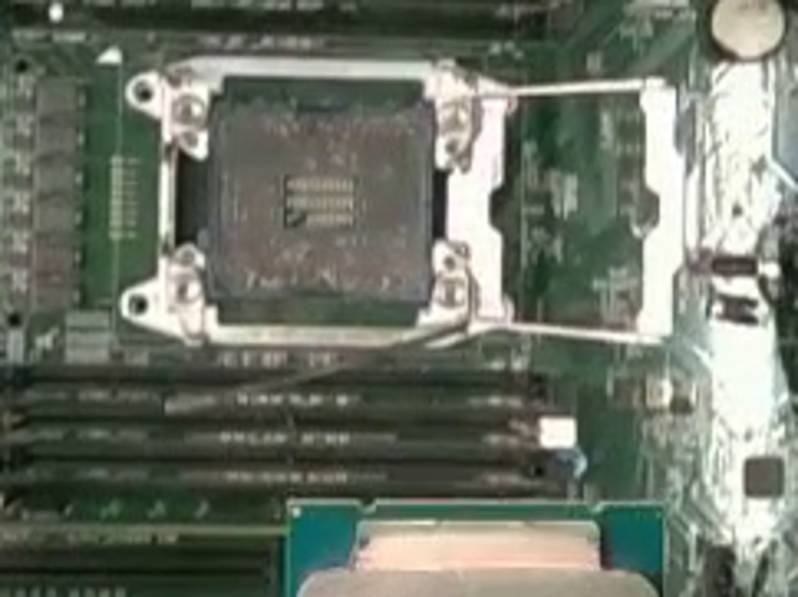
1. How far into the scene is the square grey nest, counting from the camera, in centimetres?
~34.7 centimetres.
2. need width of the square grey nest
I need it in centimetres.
~5.8 centimetres.
